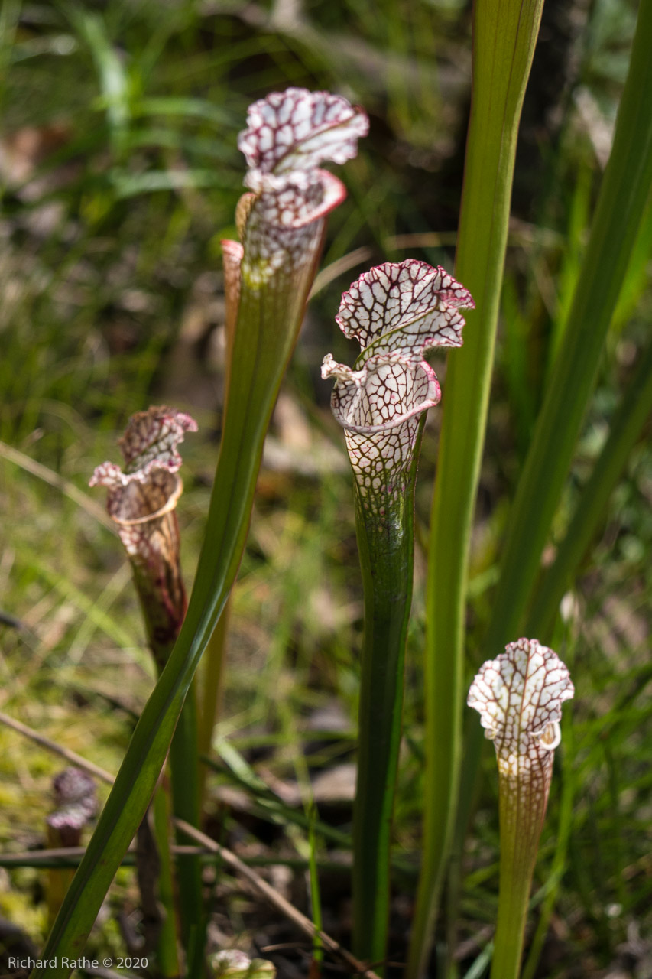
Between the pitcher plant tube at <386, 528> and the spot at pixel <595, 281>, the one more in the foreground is the pitcher plant tube at <386, 528>.
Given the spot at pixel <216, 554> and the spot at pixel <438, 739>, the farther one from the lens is the spot at pixel <438, 739>.
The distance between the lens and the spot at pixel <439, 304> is 20 inches.
